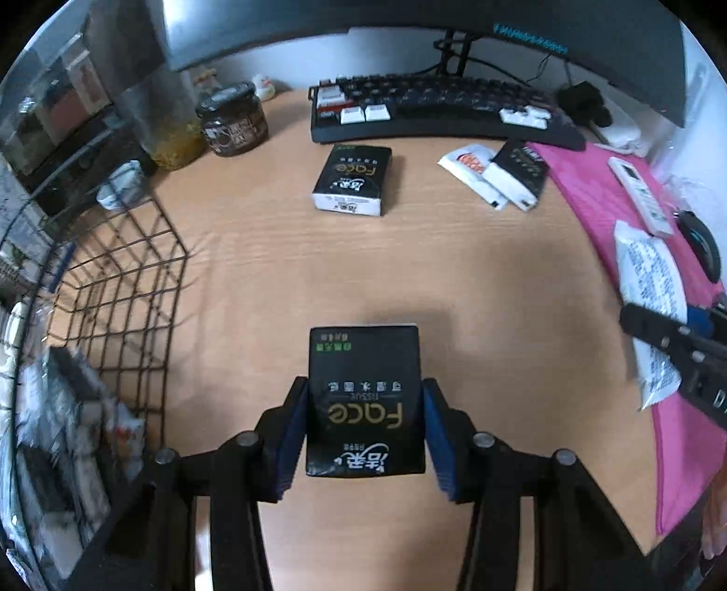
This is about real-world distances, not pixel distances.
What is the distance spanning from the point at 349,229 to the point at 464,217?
0.084m

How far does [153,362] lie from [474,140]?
1.103 ft

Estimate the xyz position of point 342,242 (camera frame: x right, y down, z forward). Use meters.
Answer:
(-0.014, -0.035, 0.188)

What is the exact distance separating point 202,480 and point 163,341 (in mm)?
138

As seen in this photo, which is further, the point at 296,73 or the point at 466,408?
the point at 296,73

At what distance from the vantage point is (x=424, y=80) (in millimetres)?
254

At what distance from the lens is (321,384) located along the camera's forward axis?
0.106 meters

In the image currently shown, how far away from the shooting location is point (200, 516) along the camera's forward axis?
4.28 inches

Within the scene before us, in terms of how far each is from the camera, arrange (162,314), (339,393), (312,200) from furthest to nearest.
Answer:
1. (312,200)
2. (162,314)
3. (339,393)

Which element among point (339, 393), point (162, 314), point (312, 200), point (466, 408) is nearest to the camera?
point (339, 393)

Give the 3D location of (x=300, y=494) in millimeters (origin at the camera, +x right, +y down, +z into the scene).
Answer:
(-33, 101, 118)

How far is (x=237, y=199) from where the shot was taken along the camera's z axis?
0.713ft

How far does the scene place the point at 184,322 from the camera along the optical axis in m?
0.167

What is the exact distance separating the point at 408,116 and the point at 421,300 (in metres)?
0.184

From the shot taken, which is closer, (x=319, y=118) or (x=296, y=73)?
(x=319, y=118)

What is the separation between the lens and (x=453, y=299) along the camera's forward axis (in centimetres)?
16.5

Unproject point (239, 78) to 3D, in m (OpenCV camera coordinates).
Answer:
(-0.176, -0.314, 0.295)

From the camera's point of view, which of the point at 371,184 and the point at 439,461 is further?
the point at 371,184

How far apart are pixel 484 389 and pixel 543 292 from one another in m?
0.080

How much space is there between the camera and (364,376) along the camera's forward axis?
106 mm

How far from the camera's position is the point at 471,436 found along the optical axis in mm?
77

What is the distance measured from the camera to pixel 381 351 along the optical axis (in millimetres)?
111

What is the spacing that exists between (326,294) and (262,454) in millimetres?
111
